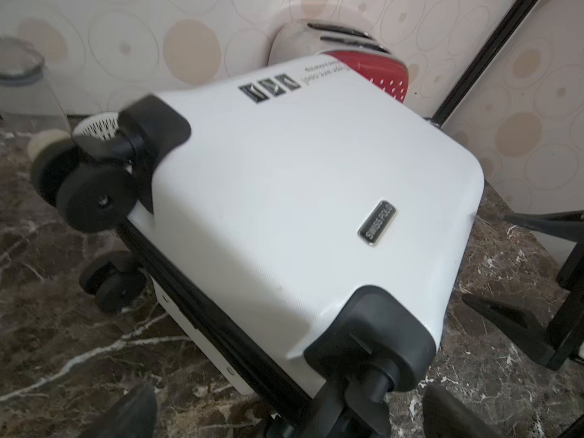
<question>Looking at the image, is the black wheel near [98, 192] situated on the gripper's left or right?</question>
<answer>Left.</answer>
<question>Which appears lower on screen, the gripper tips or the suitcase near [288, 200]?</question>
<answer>The gripper tips.</answer>
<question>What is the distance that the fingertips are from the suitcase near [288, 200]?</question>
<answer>13.9 cm.</answer>
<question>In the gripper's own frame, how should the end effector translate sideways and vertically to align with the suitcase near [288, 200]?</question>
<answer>Left by 0.1 cm, then up by 2.1 cm.</answer>
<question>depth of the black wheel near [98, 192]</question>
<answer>20.5 cm.</answer>
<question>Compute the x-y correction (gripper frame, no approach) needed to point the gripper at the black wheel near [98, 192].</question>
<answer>Left by 14.3 cm, then up by 2.7 cm.</answer>
